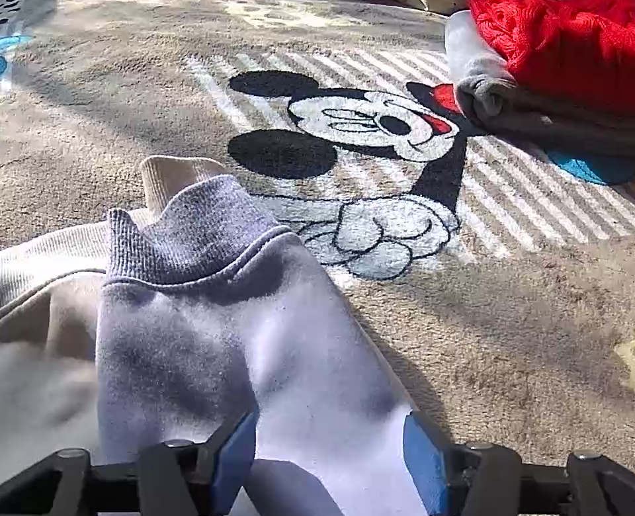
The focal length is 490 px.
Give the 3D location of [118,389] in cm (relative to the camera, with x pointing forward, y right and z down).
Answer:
(15.7, -6.9, 4.4)

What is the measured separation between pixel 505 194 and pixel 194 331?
0.734 feet

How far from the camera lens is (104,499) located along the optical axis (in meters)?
0.09

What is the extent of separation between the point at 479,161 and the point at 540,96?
0.10 m

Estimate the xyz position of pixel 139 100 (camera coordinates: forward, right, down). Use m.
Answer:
(0.349, -0.136, -0.123)

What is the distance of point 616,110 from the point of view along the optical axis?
0.35 m

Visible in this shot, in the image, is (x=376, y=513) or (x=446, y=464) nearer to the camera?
(x=446, y=464)

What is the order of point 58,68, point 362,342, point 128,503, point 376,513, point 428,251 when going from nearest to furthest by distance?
point 128,503, point 376,513, point 362,342, point 428,251, point 58,68

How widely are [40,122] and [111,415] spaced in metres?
0.27

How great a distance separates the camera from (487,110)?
14.11 inches

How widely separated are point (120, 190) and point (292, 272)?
13.5 cm

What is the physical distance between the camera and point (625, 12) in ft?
1.21

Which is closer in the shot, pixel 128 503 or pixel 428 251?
pixel 128 503

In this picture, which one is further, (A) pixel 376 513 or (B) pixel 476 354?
(B) pixel 476 354

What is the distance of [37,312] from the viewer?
188mm

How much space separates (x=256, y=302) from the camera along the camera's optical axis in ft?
0.65

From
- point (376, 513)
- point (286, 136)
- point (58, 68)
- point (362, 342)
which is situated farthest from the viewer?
point (58, 68)

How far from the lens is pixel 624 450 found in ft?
0.58

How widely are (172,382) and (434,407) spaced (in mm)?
103

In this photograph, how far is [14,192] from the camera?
0.26 meters

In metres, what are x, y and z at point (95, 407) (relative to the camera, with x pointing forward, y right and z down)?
(0.171, -0.087, 0.056)

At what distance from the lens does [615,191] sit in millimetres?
339
